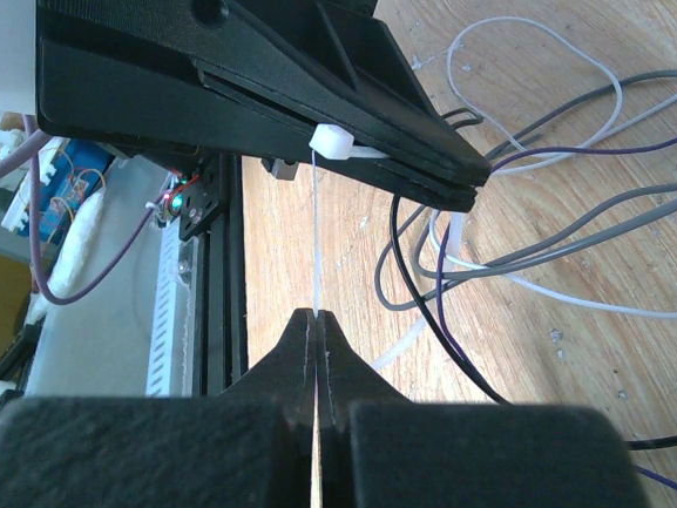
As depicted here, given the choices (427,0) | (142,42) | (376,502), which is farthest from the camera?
(427,0)

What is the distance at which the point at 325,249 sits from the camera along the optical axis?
29.7cm

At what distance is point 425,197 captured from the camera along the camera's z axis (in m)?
0.121

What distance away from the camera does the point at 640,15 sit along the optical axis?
8.06 inches

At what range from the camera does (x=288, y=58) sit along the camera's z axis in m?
0.117

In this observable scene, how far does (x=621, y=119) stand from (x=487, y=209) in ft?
0.211

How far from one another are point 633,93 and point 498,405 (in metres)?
0.209

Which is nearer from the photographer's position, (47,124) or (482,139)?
(47,124)

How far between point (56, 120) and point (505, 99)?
205 millimetres

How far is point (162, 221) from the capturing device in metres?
0.476

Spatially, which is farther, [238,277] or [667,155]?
[238,277]

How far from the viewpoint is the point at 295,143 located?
0.126 meters

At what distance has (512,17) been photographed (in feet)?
0.849

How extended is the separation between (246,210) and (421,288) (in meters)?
0.209

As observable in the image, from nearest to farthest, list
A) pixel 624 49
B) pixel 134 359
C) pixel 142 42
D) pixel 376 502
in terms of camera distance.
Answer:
1. pixel 376 502
2. pixel 142 42
3. pixel 624 49
4. pixel 134 359

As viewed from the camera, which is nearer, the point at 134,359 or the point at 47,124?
the point at 47,124

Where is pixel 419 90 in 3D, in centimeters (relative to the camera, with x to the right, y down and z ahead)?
(2.4, -4.9, 14.1)

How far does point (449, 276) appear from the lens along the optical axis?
0.215 m

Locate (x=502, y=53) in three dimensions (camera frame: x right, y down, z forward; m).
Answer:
(0.090, -0.110, 0.254)

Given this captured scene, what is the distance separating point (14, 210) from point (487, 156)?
95.7 centimetres

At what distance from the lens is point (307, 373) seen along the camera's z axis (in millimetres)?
91

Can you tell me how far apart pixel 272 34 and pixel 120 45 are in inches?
1.55

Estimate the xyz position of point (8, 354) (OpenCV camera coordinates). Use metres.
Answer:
(-0.532, 0.163, 0.722)
